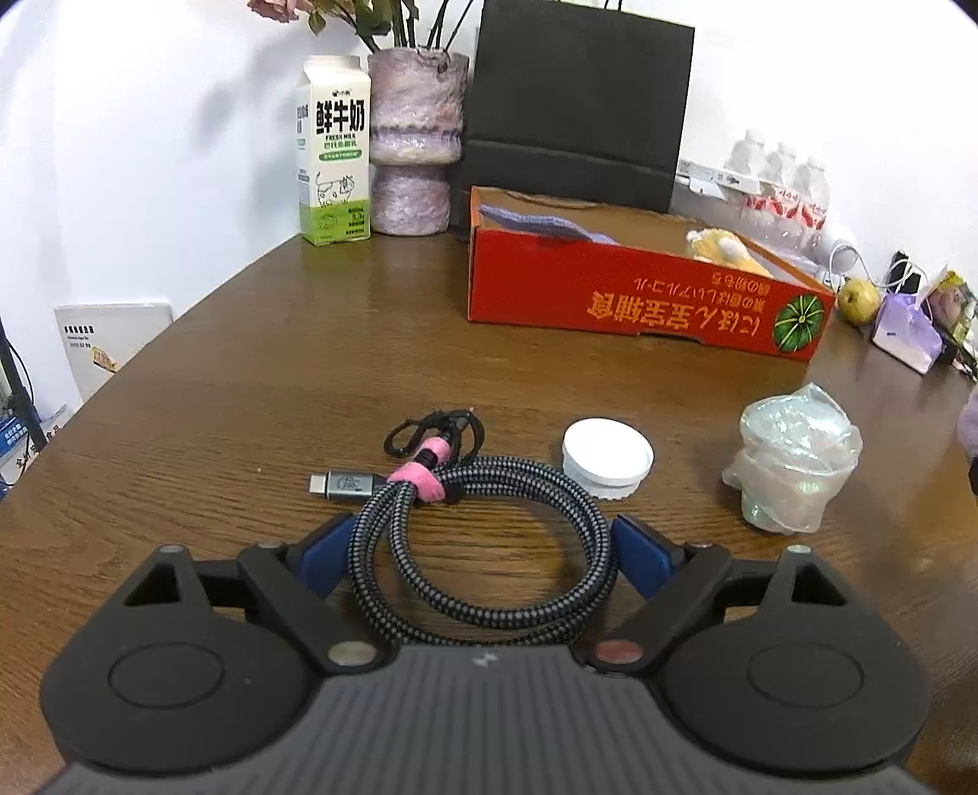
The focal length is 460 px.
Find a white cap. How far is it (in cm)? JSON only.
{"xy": [607, 456], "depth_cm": 19.6}
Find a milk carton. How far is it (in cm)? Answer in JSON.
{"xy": [335, 153], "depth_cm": 44.1}
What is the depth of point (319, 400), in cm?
24.1
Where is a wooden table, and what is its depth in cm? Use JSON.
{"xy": [306, 380], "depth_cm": 25.8}
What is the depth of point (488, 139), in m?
0.474
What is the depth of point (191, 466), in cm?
18.7
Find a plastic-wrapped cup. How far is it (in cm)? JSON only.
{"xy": [792, 465], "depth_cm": 16.1}
